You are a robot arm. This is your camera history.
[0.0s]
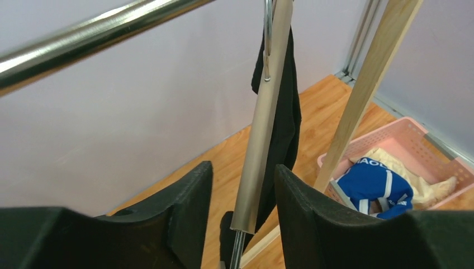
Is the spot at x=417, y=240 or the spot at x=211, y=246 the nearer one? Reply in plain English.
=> The nearer one is the spot at x=417, y=240.
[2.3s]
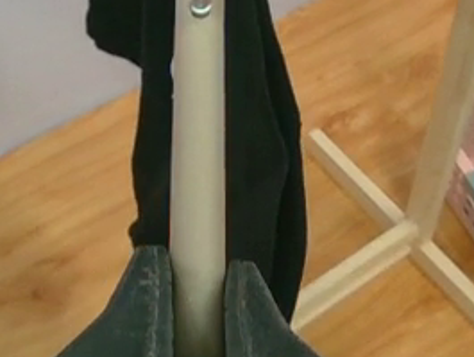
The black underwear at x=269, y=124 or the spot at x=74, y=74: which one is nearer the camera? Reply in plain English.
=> The nearer one is the black underwear at x=269, y=124.
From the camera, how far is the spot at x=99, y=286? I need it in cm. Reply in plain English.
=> The camera is 64.4 cm from the spot at x=99, y=286.
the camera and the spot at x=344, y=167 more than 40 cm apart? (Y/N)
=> Y
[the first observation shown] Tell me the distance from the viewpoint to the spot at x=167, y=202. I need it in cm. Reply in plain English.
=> Its depth is about 8.4 cm.
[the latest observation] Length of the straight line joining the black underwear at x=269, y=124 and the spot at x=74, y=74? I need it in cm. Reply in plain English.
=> Estimated: 55.0 cm.
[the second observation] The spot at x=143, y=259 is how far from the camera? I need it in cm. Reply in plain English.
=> Around 13.0 cm.
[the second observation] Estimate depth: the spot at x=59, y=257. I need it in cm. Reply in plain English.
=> It's 66.2 cm away.
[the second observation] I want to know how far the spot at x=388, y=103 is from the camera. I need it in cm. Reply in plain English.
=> Estimated at 74.9 cm.
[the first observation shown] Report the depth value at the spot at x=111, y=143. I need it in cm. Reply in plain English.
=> Depth: 48.5 cm.
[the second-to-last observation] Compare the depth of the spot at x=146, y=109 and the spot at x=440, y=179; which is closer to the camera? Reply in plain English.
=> Pretty sure it's the spot at x=146, y=109.
